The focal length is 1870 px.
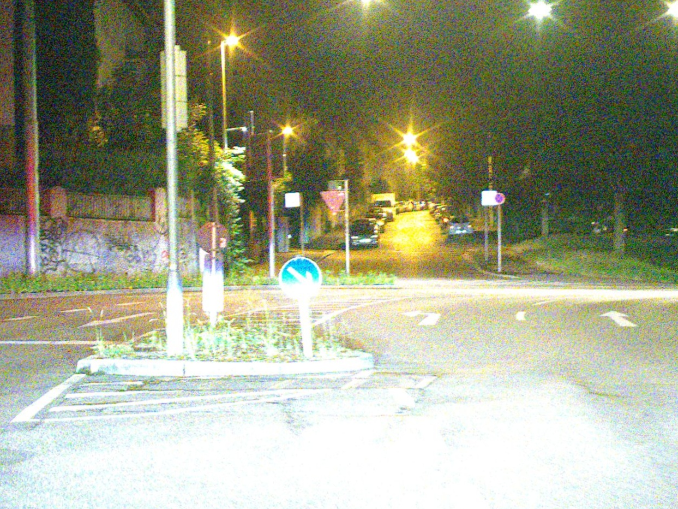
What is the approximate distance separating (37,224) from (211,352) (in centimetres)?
2960

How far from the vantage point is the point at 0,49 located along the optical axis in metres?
51.9

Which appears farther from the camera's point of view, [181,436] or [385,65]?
[385,65]

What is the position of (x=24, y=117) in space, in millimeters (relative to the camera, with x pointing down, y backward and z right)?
(-3820, -52472, -8810)

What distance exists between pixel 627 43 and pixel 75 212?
1174 inches

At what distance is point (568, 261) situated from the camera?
237 ft

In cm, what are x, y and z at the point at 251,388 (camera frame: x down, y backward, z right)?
(123, -1723, -80)

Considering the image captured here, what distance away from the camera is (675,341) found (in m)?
24.3

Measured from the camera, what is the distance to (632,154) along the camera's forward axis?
72.5 meters

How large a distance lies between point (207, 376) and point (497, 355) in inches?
167

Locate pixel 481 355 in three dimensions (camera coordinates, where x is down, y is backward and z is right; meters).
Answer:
(1.13, -21.06, 1.60)

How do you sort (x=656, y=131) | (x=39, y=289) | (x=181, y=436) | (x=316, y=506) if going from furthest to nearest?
1. (x=656, y=131)
2. (x=39, y=289)
3. (x=181, y=436)
4. (x=316, y=506)

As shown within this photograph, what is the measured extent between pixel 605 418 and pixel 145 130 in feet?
137

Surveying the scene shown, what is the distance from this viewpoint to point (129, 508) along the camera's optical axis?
9.99 meters

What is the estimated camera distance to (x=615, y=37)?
237 feet

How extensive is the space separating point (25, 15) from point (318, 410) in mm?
39480

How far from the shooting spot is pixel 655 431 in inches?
530

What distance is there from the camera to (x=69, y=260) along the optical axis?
4890 cm

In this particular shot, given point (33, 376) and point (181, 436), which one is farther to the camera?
point (33, 376)

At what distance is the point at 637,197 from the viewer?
74.5 meters

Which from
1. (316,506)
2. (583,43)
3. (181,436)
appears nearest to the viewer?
(316,506)

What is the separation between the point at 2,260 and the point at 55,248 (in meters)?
1.58

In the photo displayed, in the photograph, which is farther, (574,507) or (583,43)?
(583,43)
